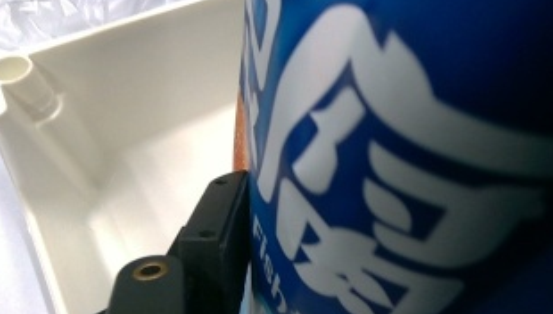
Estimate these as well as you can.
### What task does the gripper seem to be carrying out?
It seems to be picking up or placing a packaged item at a bin.

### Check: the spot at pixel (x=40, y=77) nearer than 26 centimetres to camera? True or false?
true

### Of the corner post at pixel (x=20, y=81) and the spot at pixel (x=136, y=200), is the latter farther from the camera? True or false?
true

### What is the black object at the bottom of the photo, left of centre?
Part of a gripper

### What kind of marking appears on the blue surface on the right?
It has large white lettering printed on it.

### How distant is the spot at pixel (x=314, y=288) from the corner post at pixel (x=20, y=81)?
16.5 centimetres

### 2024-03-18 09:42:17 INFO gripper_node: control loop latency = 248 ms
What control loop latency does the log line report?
The log line reports a control loop latency of 248 ms.

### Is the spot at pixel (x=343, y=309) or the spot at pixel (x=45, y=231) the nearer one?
the spot at pixel (x=343, y=309)

